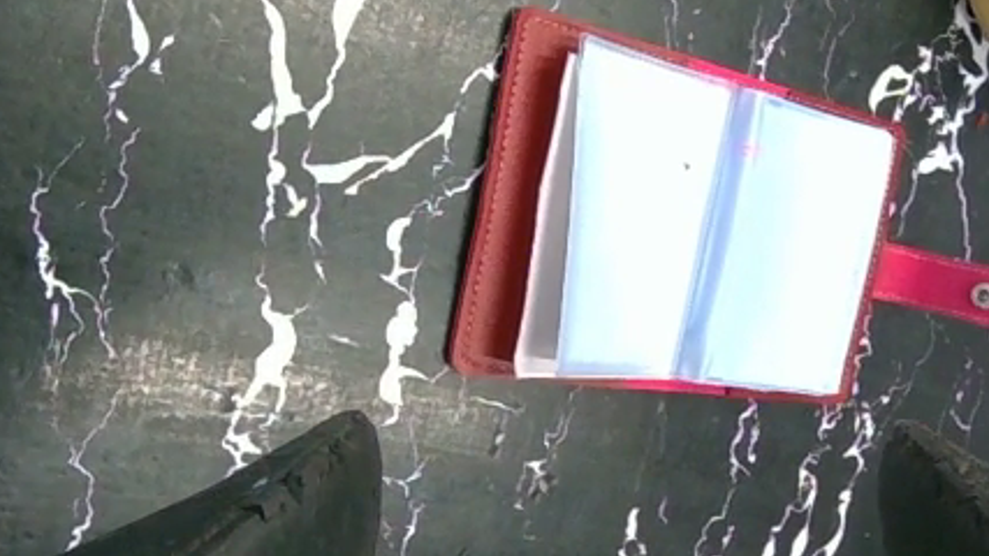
**If the wrist turned the camera toward the red cover near <929, 281>, would it be turning left or right? Return JSON.**
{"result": "right"}

**Which edge of the photo, right or left, is the red cover near <929, 281> farther from? Return JSON.**
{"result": "left"}

